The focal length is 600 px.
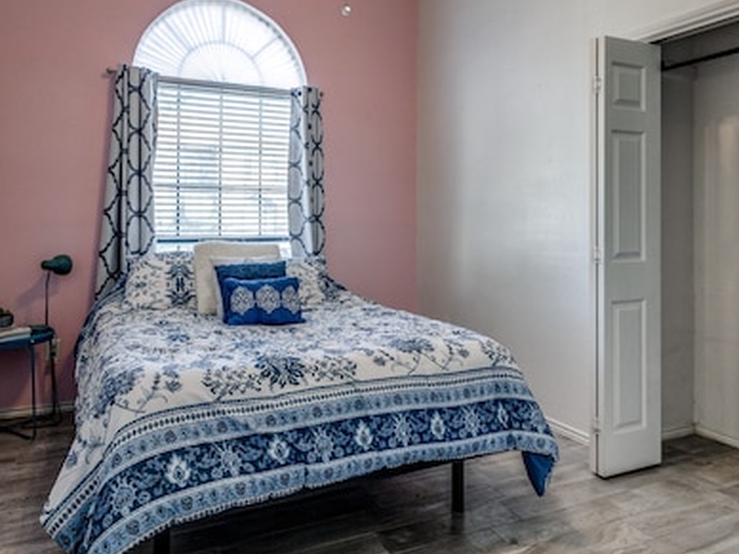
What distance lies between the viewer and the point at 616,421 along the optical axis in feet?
9.41

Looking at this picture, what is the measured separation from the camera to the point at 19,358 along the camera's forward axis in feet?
11.7

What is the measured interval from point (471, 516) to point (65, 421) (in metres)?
2.45

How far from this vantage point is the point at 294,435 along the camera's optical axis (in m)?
1.98

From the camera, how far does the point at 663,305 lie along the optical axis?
3382 millimetres

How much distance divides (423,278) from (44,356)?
2.66 meters

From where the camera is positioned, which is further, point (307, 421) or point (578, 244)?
point (578, 244)

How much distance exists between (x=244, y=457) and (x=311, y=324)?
1.04 m

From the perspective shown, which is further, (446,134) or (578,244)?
(446,134)

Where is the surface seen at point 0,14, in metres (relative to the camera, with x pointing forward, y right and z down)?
(3.34, -2.17, -1.55)

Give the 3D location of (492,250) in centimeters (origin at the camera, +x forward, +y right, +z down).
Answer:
(393, 80, -18)

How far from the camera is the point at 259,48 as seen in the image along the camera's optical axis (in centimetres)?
415

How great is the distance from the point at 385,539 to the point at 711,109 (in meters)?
2.79

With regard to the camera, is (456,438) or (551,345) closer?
(456,438)

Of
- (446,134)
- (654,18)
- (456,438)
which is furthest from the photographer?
(446,134)

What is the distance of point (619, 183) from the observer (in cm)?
282

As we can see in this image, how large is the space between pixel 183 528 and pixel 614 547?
62.3 inches

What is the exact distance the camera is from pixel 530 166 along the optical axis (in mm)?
3572

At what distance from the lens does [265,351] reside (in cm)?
225

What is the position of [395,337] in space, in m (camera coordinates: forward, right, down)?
(2.40, 0.10, 0.24)

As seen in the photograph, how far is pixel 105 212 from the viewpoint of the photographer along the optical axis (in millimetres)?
3642

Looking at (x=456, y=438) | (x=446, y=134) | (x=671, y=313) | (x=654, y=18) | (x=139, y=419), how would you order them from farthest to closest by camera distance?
(x=446, y=134)
(x=671, y=313)
(x=654, y=18)
(x=456, y=438)
(x=139, y=419)

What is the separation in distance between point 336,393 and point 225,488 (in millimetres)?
461
